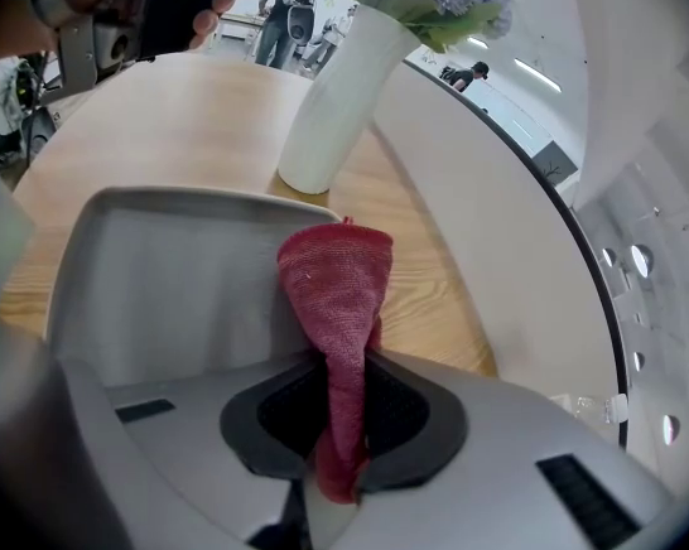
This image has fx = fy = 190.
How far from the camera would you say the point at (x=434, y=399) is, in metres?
0.057 m
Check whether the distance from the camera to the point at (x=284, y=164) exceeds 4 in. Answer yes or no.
yes
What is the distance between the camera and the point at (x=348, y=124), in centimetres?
17.6 cm
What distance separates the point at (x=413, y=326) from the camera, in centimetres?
26.2 cm
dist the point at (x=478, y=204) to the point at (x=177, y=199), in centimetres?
46.8 cm
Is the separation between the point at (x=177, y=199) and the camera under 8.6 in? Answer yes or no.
yes
